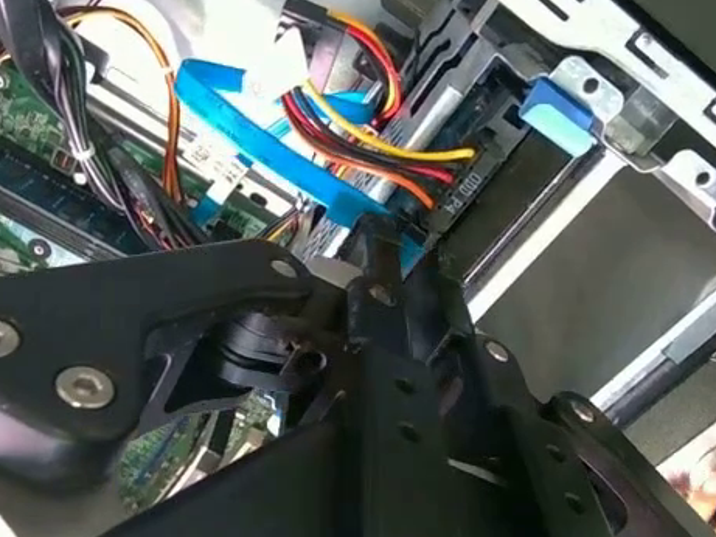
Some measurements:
Along the viewing direction, how far away is the spot at column 193, row 8?
a) 0.956 m
b) 0.276 m
c) 0.513 m
b

Work out how far the spot at column 665, row 292 is from the camera's viewpoint.
a) 0.236 m
b) 0.167 m
c) 0.335 m
b

Quick check: how far is the spot at column 665, row 292 from the spot at column 165, row 59?
a) 0.111 m
b) 0.821 m
c) 0.216 m
d) 0.421 m
c

If I'm looking through this camera, how far away is the spot at column 528, row 458?
a) 0.134 m
b) 0.087 m
c) 0.056 m
b

Estimate, in the real 3D scene, the distance from the spot at column 528, row 458 to the spot at column 78, row 152.
a) 0.132 m
b) 0.197 m
b

distance from camera to the spot at column 399, row 14?
a) 0.119 m
b) 0.057 m
c) 0.082 m
a

